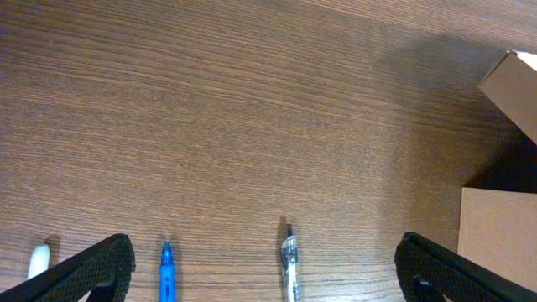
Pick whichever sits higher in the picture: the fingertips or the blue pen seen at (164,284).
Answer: the fingertips
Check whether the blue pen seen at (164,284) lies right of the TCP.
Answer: no
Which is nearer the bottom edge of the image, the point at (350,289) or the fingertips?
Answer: the point at (350,289)
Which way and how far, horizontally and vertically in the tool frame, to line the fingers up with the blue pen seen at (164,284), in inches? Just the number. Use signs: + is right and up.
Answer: [-3.2, -4.5]
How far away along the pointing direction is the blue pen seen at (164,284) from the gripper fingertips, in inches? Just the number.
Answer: 2.9
